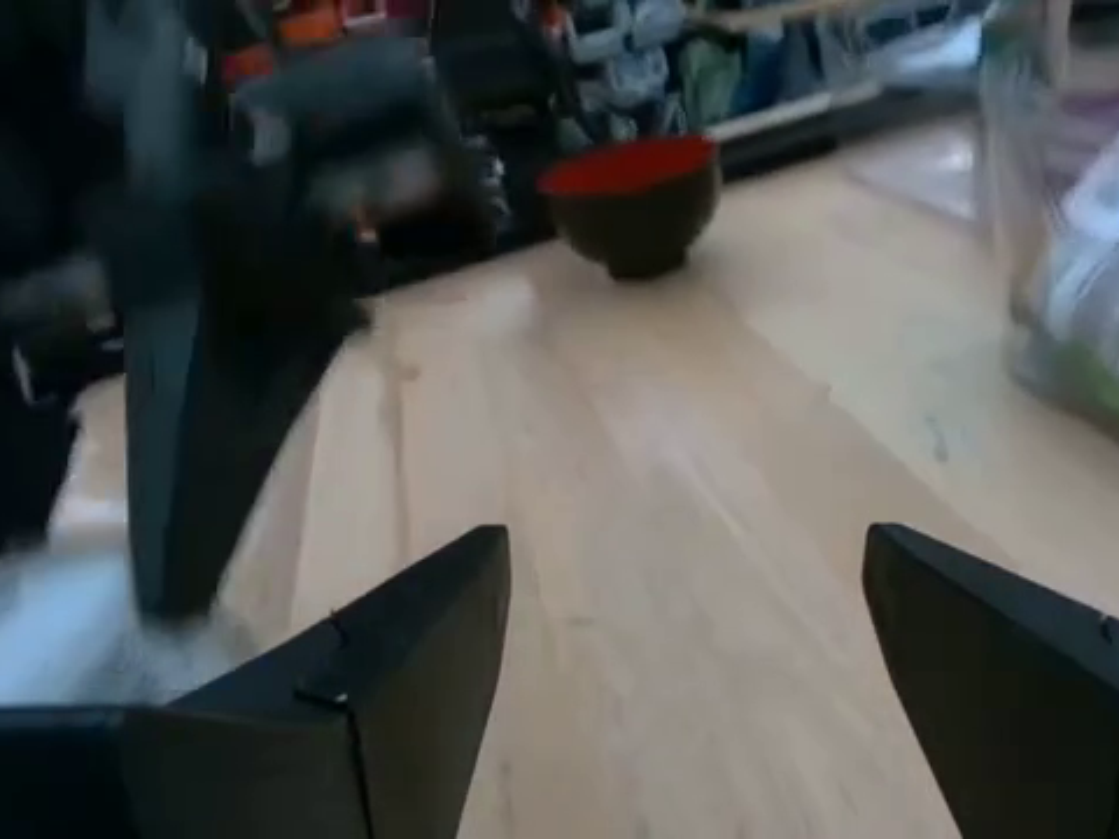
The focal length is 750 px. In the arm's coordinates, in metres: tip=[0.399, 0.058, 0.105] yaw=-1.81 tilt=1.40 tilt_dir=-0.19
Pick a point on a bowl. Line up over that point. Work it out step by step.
Bowl: pixel (632, 194)
Where the gripper would land: below the image
Offset right in the image: about -0.009 m
Offset up in the image: about 0.347 m
Image right, in the arm's axes = (cos(yaw), sin(yaw)) = (cos(-1.81), sin(-1.81)) = (-0.237, -0.972)
Image up, in the arm's axes = (-sin(yaw), cos(yaw)) = (0.972, -0.237)
Move = offset right * image right + offset up * image up = -0.009 * (-0.237, -0.972) + 0.347 * (0.972, -0.237) = (0.339, -0.073) m
Goal = tip + move = (0.399, 0.058) + (0.339, -0.073) = (0.738, -0.015) m
Distance to move = sqrt(0.339^2 + (-0.073)^2) = 0.347 m
Lined up before the move (within 0.02 m)? 0.347 >= 0.02, so no
